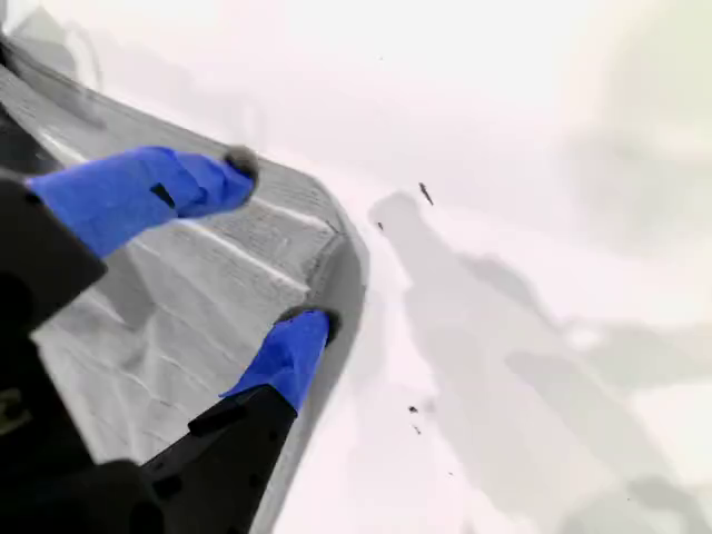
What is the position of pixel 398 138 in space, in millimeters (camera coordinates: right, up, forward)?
(12, 40, 159)

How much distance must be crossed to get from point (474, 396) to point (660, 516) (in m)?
0.065

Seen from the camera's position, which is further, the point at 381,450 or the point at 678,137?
the point at 381,450

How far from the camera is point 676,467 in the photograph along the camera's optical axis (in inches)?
5.82

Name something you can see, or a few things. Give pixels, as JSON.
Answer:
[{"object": "towel", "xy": [188, 323]}]

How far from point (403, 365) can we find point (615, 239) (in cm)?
8.1

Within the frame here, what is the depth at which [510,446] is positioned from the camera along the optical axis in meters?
0.170

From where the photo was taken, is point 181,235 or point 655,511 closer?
point 655,511

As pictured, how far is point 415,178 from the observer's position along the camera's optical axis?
160 mm

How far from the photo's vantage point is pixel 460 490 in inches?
7.22

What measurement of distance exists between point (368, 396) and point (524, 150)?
105 mm

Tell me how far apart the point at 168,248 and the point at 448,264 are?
12.1 centimetres

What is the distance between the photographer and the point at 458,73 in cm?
14.5

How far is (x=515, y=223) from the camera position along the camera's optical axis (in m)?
0.150

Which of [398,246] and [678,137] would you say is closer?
[678,137]

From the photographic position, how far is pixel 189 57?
186mm

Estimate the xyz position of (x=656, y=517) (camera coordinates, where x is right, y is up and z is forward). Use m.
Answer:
(0.091, -0.077, 0.154)

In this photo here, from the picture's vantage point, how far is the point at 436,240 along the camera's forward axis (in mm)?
162
